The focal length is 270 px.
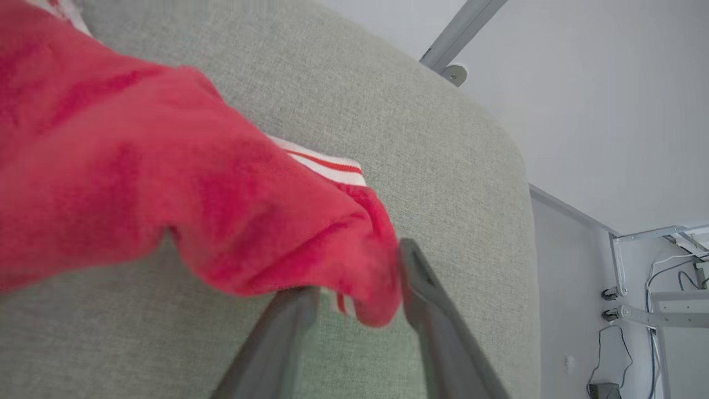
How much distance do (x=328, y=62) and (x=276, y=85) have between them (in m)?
0.054

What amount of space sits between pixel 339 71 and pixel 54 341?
227 mm

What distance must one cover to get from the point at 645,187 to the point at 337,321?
87.7cm

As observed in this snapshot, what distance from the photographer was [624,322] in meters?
0.876

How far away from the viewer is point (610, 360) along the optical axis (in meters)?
0.800

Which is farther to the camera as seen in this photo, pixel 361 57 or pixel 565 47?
pixel 565 47

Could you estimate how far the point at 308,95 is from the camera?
0.648ft

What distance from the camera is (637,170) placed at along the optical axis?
0.597 meters

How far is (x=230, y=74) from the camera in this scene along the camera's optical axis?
176 mm

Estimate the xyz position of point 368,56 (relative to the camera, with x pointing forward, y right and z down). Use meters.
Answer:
(0.240, 0.014, -0.124)

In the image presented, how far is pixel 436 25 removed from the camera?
0.350 m

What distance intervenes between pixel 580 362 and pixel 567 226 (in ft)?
1.342

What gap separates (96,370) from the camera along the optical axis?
0.349ft

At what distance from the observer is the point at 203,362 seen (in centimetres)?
12.1

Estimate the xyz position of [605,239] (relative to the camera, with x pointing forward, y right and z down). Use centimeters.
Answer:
(97.1, 92.5, 14.9)

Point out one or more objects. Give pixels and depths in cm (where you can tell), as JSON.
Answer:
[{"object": "garment", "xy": [138, 182]}, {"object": "metal frame leg", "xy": [460, 27], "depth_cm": 38.2}]

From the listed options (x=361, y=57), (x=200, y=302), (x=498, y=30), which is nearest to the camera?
(x=200, y=302)

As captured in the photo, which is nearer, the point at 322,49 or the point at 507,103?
the point at 322,49
